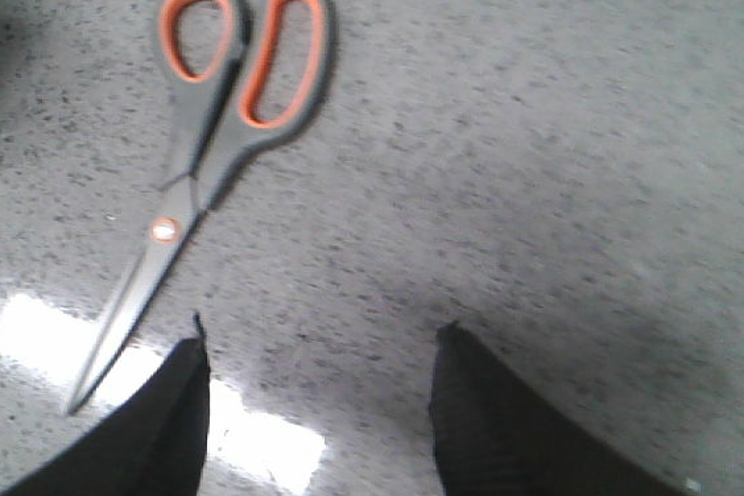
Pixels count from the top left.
> Hey, is the scissors handle at x=240, y=133 within 300 millimetres of your fingertips right now?
Yes.
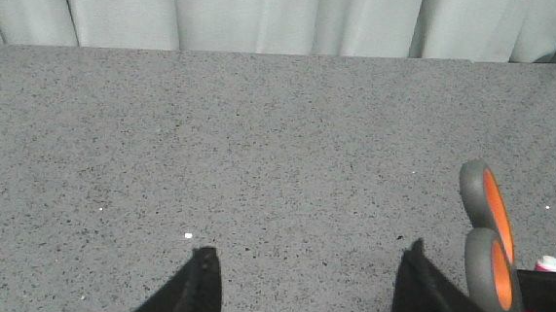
> Hey, is the scissors handle at x=483, y=203 within 50 millimetres of your fingertips right now?
No.
